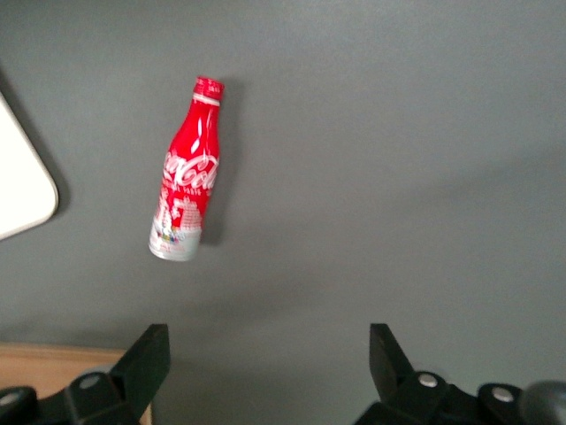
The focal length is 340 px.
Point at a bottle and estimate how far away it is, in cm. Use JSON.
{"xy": [193, 154], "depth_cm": 32.4}
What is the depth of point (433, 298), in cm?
42.2
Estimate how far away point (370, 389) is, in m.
0.46
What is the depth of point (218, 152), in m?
0.37
